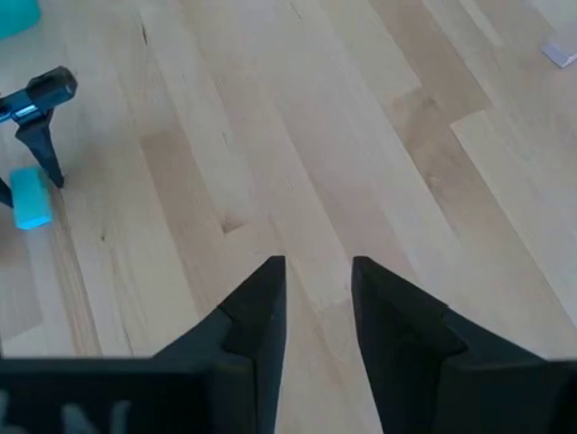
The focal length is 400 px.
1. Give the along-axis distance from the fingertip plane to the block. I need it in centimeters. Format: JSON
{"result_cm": 26.8}
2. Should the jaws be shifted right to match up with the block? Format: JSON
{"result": false}
